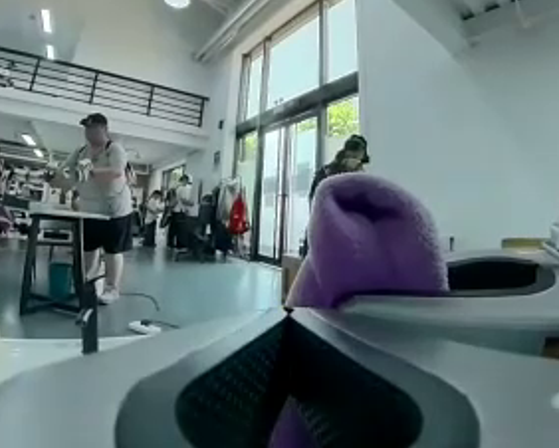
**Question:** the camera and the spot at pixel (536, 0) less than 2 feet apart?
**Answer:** No.

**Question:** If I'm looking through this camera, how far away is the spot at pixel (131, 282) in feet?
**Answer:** 11

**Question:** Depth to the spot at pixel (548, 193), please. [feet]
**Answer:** 6

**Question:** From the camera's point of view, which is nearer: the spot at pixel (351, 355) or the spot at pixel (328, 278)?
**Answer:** spot at pixel (351, 355)

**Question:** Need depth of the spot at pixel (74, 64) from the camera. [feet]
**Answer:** 16

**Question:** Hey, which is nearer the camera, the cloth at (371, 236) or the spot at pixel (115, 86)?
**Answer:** cloth at (371, 236)

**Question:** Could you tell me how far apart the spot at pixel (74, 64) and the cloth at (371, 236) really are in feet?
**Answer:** 23

